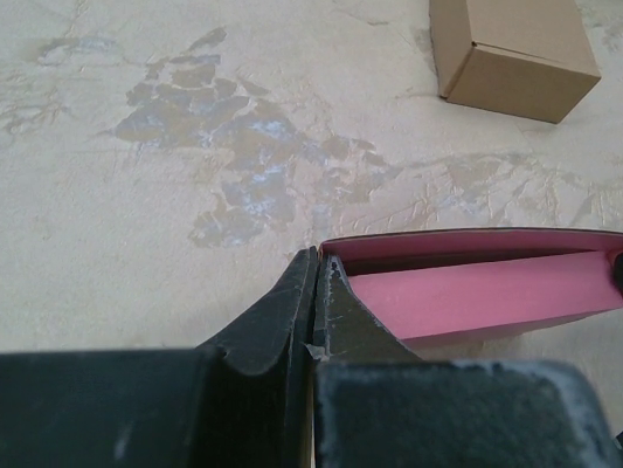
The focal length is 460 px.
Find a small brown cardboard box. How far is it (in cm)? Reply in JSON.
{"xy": [511, 49], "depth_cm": 29.6}
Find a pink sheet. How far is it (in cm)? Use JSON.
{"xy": [500, 297], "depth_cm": 16.5}
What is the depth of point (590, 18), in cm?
43.6
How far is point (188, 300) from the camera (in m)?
0.222
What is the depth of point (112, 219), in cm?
23.7
